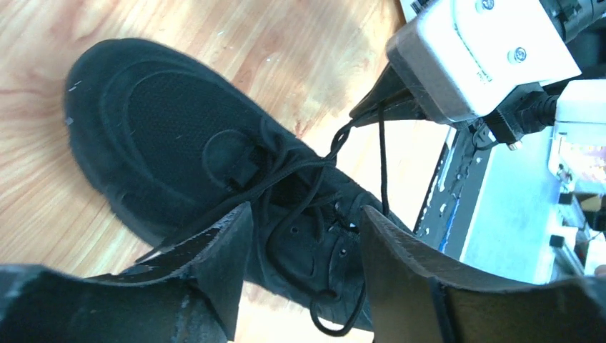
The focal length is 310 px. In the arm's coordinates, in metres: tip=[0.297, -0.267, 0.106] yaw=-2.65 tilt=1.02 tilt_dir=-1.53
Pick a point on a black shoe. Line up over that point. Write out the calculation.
Black shoe: pixel (184, 153)
Where the gripper would land: (286, 206)
Error right in the picture: about -0.049 m
Error up in the picture: about 0.026 m
Picture right, in the arm's axes = (cos(yaw), sin(yaw)) = (cos(-2.65), sin(-2.65)) = (-0.882, -0.472)
Picture up, in the arm's axes = (-sin(yaw), cos(yaw)) = (0.472, -0.882)
Move = error right * picture right + error up * picture up = -0.049 * (-0.882, -0.472) + 0.026 * (0.472, -0.882) = (0.055, 0.000) m
Goal = tip + move = (0.297, -0.267) + (0.055, 0.000) = (0.352, -0.267) m
Distance to move = sqrt(0.055^2 + 0.000^2) = 0.055 m
Already lined up (within 0.02 m)? 0.055 >= 0.02, so no
